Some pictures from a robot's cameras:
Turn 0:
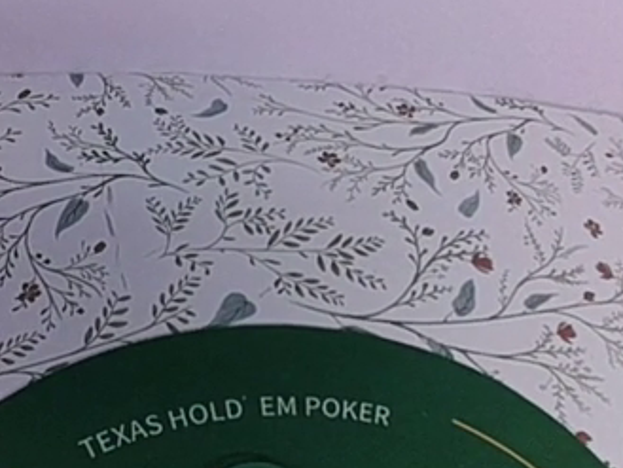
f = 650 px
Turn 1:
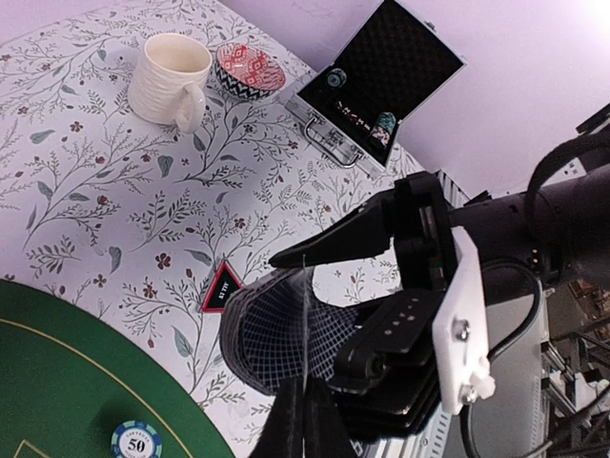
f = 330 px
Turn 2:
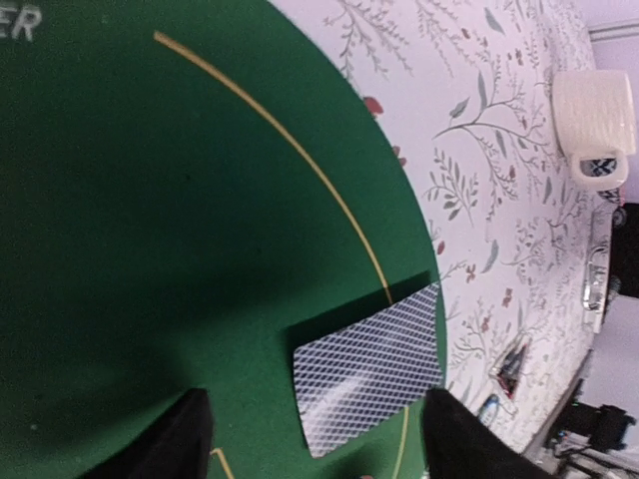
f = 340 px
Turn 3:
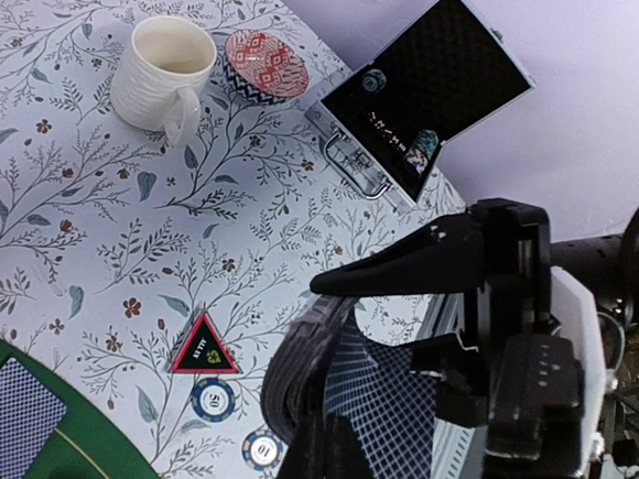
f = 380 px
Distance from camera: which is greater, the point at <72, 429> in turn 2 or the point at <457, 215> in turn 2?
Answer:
The point at <457, 215> in turn 2
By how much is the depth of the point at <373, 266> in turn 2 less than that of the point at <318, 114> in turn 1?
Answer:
0.373 m
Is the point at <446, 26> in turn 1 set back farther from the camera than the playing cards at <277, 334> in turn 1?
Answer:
Yes
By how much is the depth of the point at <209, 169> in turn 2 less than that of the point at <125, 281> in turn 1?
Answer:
0.173 m
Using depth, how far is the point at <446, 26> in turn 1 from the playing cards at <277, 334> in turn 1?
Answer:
0.666 m
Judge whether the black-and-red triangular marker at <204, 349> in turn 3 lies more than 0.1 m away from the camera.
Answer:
Yes
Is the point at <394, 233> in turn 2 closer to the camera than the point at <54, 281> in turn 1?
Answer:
Yes
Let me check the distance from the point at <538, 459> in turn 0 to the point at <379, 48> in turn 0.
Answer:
0.318 m
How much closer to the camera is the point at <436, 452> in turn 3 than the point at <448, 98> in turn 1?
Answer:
0.219 m
